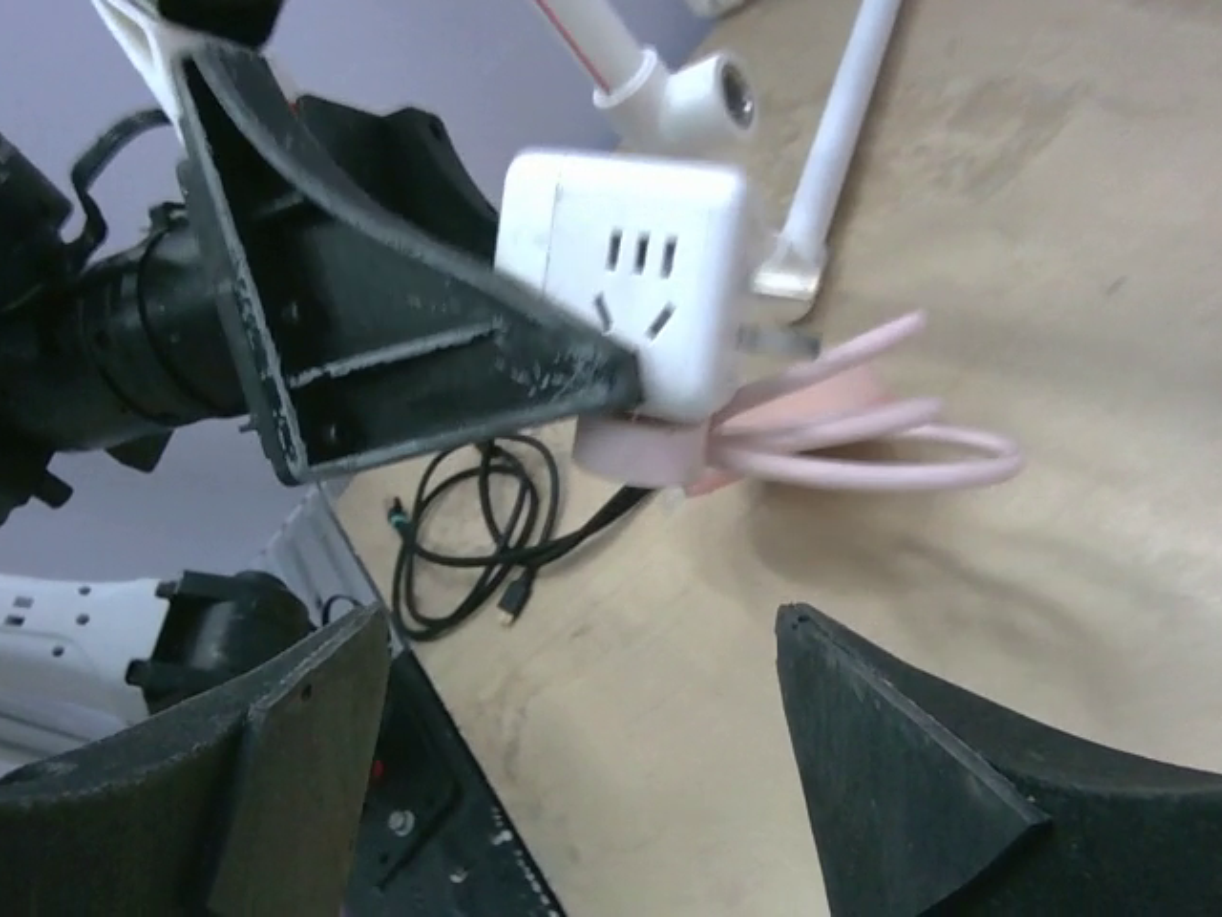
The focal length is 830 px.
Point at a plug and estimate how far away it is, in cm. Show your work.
Location: (621, 239)
Edges: (518, 277), (741, 297)
Apparent size = sqrt((741 - 518)^2 + (297 - 277)^2) = 224 px
Real size ≈ 5.2 cm
Distance = focal length * real size / apparent size = 830 * 5.2 / 224 = 19.3 cm
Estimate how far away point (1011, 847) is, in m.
0.066
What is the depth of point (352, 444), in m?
0.198
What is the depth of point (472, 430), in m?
0.190
